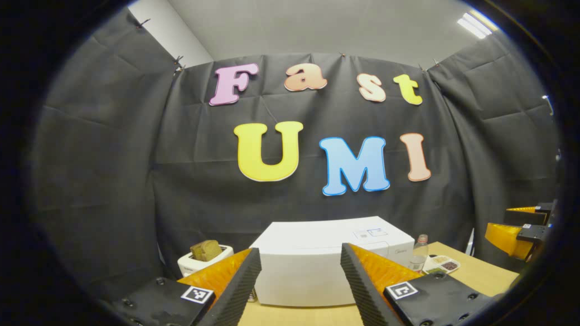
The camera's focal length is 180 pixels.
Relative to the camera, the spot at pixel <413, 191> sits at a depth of 79.6 cm.
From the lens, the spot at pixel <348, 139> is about 90.8 cm away.
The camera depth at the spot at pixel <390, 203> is 80.2 cm.
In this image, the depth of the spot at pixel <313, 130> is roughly 92.9 cm.
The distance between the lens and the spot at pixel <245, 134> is 91.3 cm.
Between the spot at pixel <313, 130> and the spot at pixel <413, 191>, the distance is 68.4 cm.
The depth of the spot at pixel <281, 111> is 96.4 cm.
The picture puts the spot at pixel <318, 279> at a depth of 35.4 cm.
